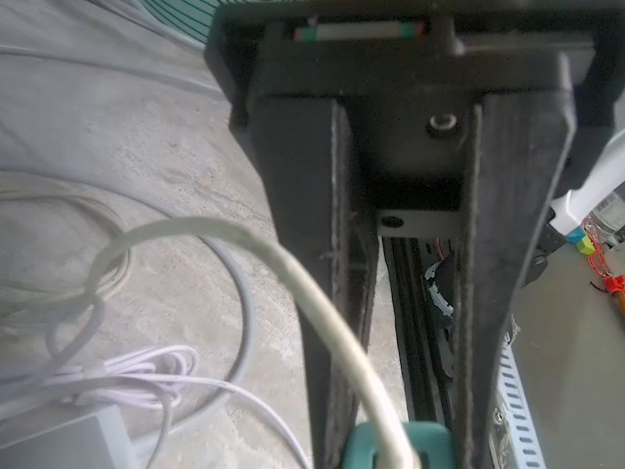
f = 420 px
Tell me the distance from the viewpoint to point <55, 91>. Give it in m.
Around 0.403 metres.
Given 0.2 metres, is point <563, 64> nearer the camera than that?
Yes.
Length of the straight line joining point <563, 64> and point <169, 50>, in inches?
Around 19.1 inches.
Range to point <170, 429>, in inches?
Around 10.4 inches.
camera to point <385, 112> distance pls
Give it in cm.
Around 10.2 centimetres.
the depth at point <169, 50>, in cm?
Around 50.7 centimetres.
